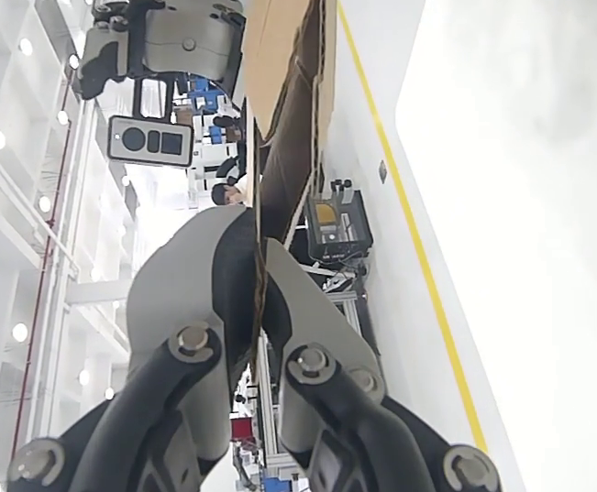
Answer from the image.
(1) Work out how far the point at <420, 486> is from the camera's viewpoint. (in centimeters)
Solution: 7 centimetres
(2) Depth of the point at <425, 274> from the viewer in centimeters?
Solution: 233 centimetres
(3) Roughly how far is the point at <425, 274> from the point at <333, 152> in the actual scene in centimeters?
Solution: 209 centimetres
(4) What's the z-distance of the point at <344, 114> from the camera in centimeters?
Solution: 362 centimetres
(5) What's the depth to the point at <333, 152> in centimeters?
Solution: 413 centimetres
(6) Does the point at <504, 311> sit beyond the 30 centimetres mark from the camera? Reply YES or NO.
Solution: YES
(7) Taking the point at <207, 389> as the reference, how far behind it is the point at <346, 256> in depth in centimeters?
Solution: 320 centimetres
